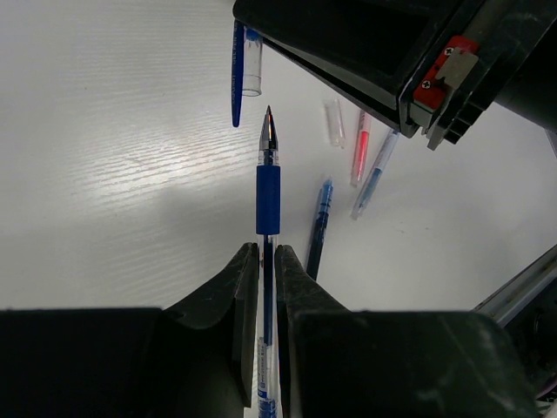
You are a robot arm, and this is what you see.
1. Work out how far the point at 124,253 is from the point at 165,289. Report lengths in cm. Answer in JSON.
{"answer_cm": 3.4}
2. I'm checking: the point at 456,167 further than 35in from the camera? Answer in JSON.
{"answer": false}
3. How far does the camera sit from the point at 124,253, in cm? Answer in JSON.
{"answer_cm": 21.4}
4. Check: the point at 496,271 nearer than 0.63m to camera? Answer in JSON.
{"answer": true}
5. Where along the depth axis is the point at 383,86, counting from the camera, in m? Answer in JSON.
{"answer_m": 0.105}
